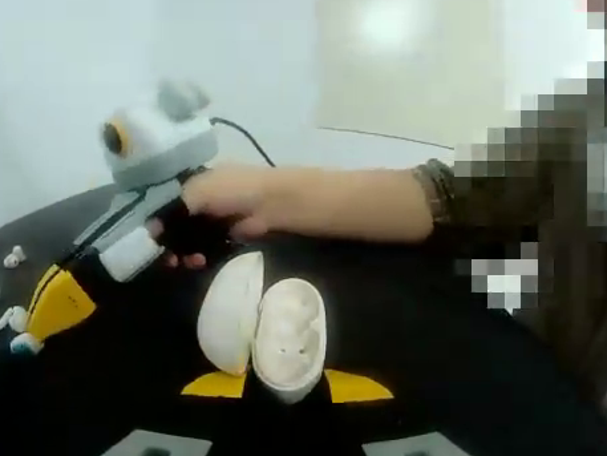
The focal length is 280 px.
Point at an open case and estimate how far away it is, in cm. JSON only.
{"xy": [267, 333], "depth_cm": 10.4}
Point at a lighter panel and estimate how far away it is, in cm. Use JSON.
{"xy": [397, 27], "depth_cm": 56.7}
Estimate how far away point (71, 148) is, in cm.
46.1
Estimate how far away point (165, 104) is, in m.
0.148
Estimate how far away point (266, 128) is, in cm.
71.3
